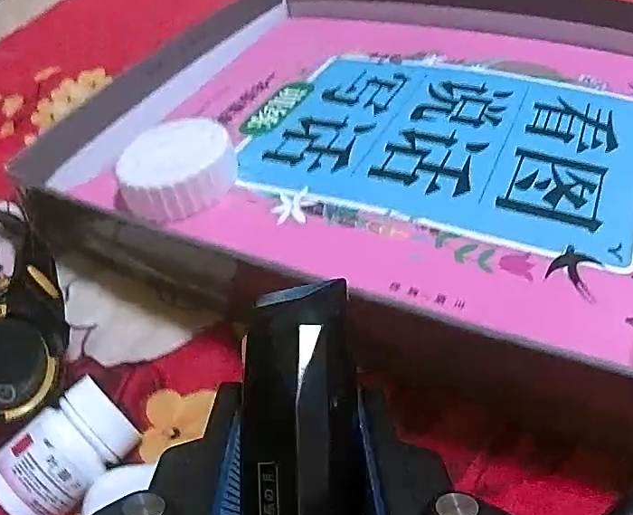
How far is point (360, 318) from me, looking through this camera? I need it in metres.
About 0.139 metres
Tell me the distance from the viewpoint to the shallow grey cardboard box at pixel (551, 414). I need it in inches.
About 5.0 inches
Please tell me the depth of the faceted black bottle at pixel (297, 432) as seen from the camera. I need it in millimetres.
About 98 millimetres
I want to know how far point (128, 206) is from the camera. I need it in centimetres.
About 22.1 centimetres
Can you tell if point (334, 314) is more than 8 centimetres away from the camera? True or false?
True
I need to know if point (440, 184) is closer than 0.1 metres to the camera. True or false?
False
